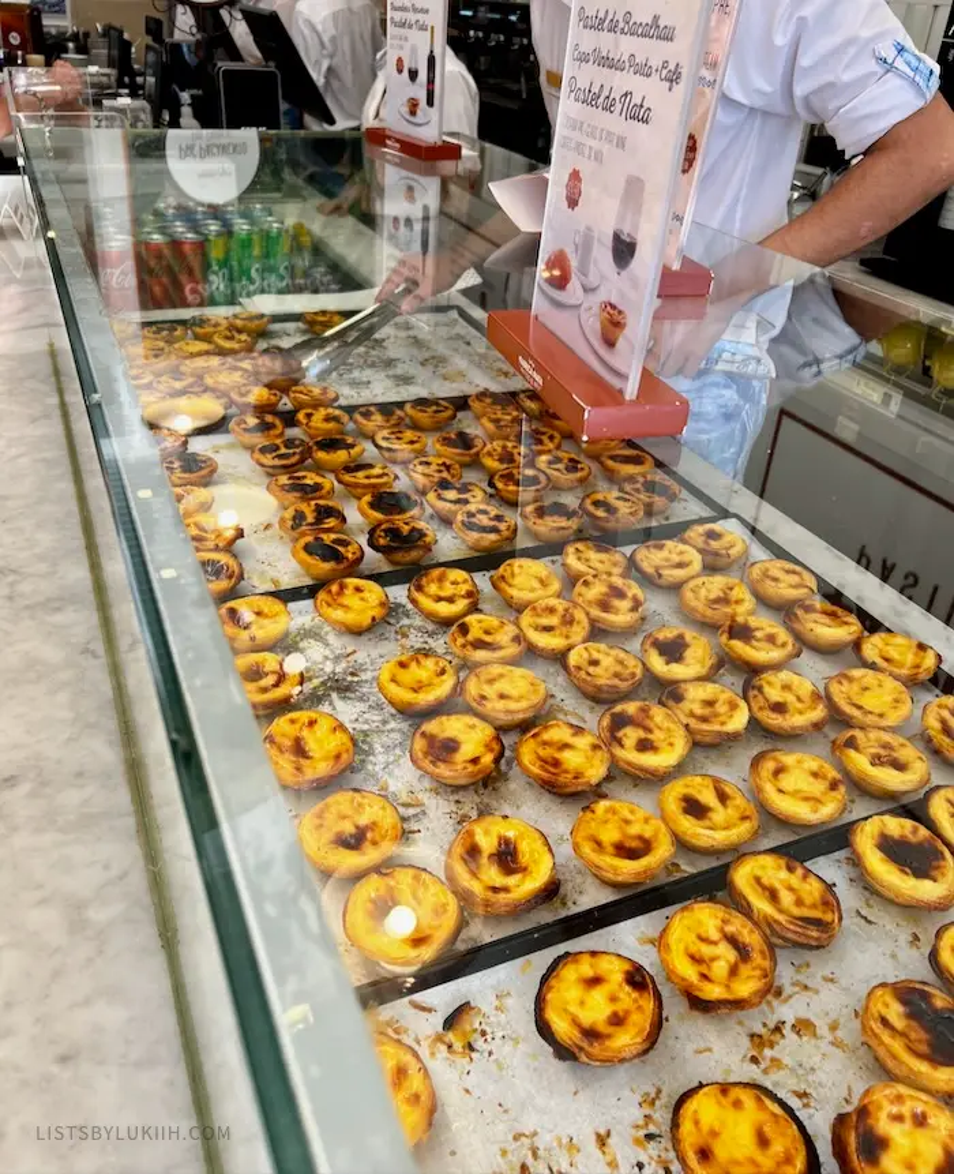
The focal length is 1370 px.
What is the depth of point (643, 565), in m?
1.663
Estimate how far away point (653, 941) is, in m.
1.321
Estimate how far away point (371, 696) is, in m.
1.496
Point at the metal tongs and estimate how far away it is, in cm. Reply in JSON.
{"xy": [346, 336], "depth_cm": 204.0}
